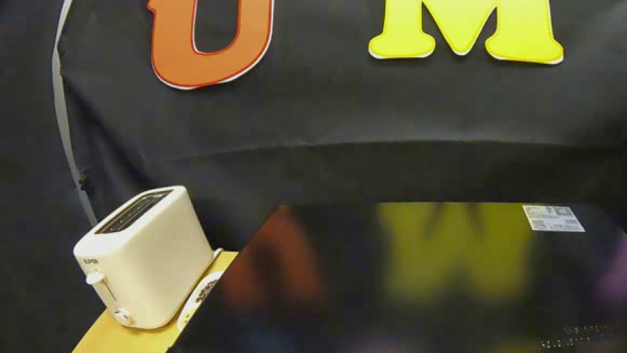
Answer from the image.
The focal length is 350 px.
range point <209, 25> to point <225, 146> (inches) = 10.4
distance camera to point <230, 83> (inches) = 23.2
closer to viewer point <209, 25> vs point <226, 327> = point <226, 327>
point <370, 175> depth from viewpoint (inches) = 22.2
